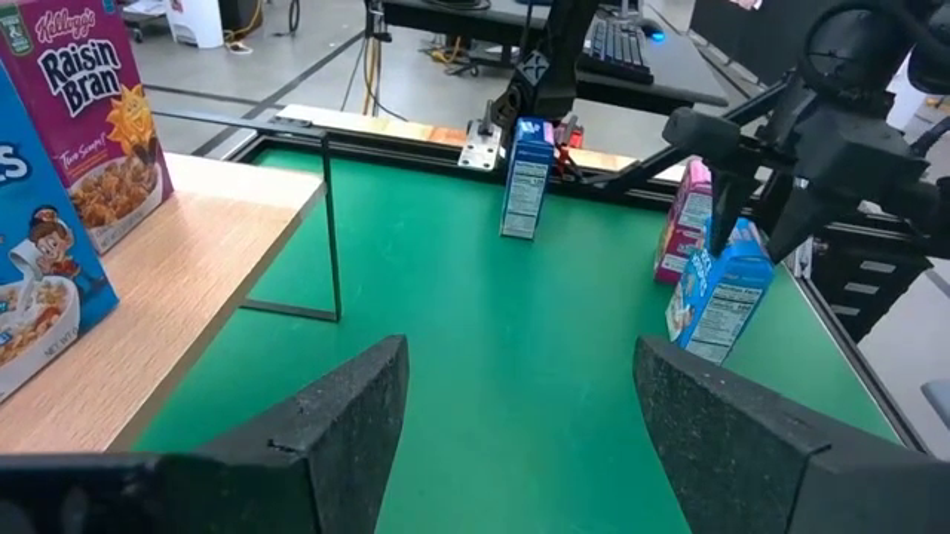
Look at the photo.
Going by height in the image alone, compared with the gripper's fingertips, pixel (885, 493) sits lower.
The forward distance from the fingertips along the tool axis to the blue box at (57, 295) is 8.4 centimetres.
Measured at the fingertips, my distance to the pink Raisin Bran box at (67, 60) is 25.7 centimetres.
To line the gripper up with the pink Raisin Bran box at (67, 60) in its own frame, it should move 20.1 centimetres left and 7.2 centimetres up.
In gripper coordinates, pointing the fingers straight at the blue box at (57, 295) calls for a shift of 18.5 centimetres left and 2.1 centimetres down.
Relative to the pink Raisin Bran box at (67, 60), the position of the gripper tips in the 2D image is lower.
